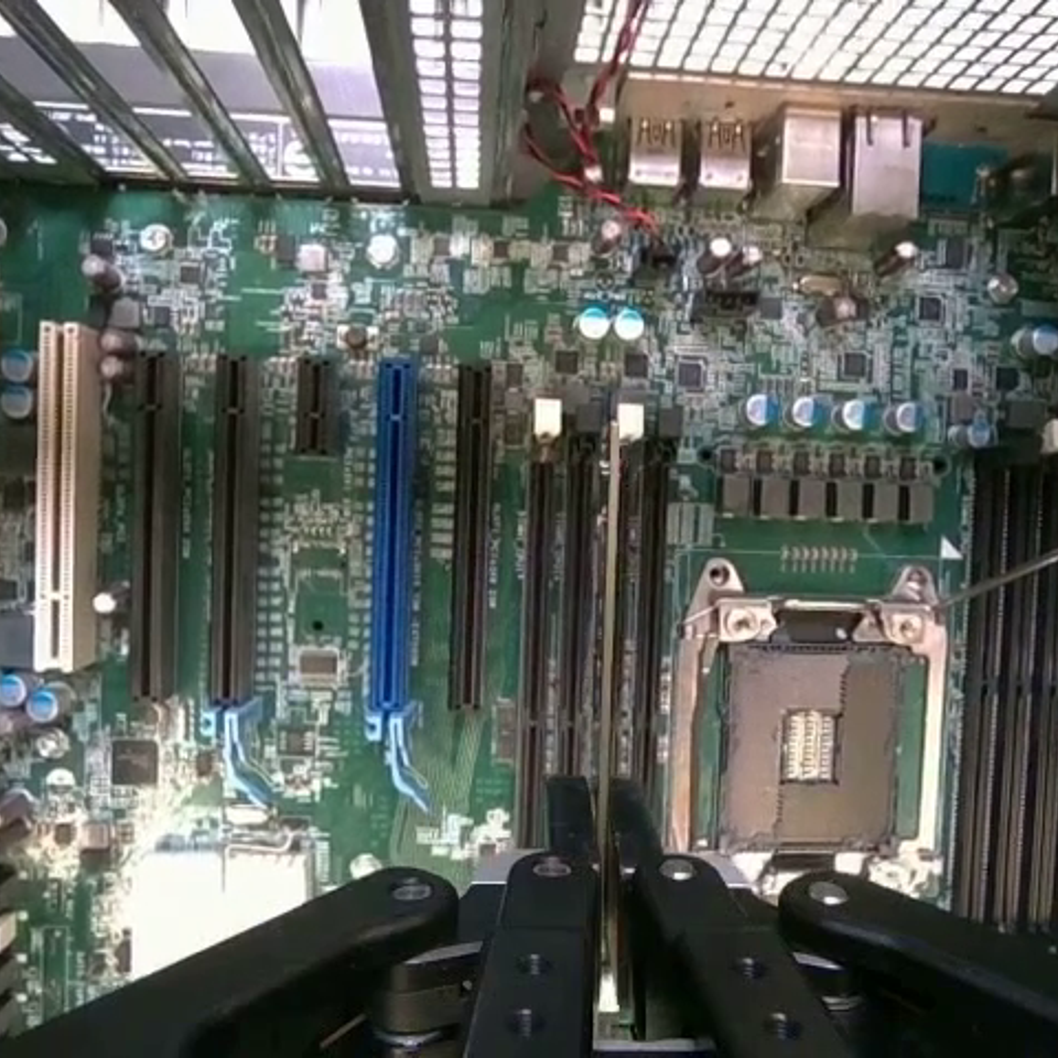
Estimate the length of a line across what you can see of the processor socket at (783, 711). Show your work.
True span: about 7.8 cm
Endpoints: (672, 705), (942, 720)
Apparent span = sqrt((942 - 672)^2 + (720 - 705)^2) = 270 px
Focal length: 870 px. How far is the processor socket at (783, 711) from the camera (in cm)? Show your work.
Depth = focal length * true span / apparent span = 870 * 7.8 / 270 = 25.1 cm
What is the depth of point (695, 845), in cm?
23.6
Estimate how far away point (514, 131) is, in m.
0.188
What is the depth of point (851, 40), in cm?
17.8
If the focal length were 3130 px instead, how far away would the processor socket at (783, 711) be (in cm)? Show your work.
Depth = focal length * true span / apparent span = 3130 * 7.8 / 270 = 90.4 cm
